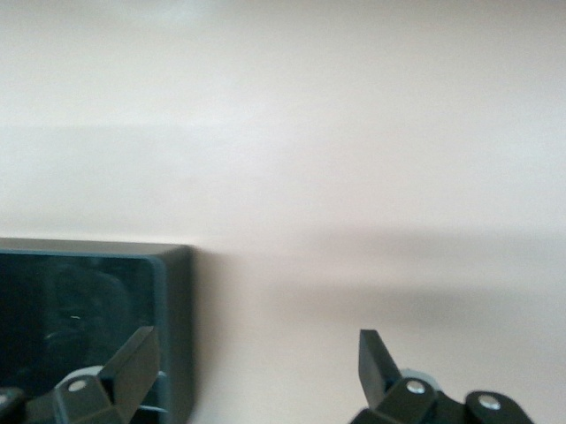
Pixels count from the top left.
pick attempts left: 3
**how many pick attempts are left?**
there are 3 pick attempts left.

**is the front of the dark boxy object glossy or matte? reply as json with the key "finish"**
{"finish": "glossy"}

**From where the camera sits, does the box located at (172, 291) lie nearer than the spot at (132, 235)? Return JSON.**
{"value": true}

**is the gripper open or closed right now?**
open

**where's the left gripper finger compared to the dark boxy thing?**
in front of it

